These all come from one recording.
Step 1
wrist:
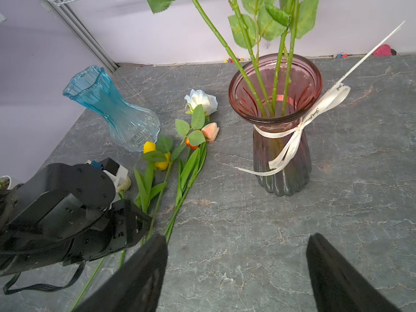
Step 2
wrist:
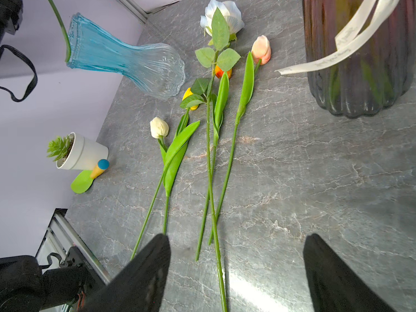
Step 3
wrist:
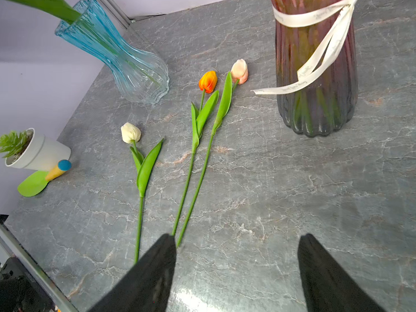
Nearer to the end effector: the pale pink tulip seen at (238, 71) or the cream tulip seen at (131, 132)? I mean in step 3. the pale pink tulip
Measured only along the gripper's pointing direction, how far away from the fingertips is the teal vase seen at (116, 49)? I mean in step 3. 324 millimetres
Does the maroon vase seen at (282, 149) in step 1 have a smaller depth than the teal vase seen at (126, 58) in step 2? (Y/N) Y
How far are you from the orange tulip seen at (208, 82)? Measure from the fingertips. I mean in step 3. 329 millimetres
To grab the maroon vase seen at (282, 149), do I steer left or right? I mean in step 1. right
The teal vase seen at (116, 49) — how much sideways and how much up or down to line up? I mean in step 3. 228 millimetres to the left, 68 millimetres up
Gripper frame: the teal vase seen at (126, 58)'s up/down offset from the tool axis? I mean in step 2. 54 millimetres up
